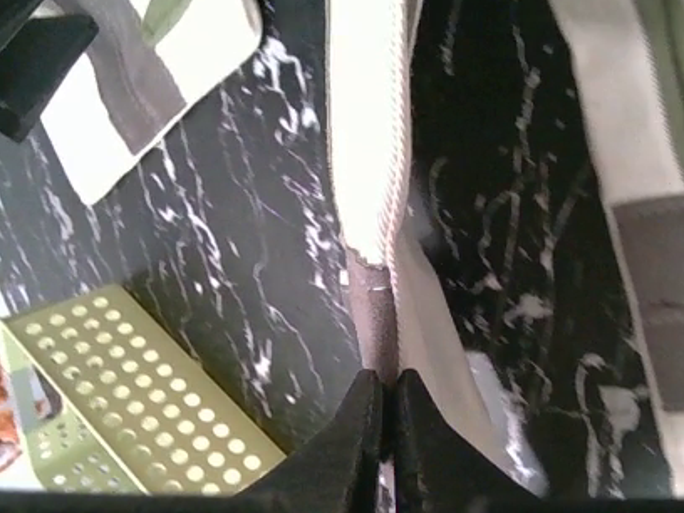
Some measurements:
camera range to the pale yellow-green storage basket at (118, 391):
0.42 m
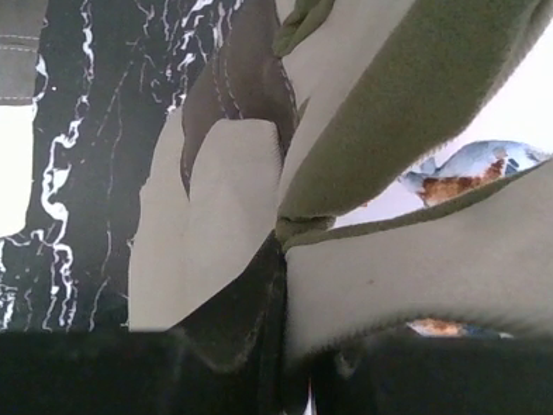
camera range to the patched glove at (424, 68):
0.10 m
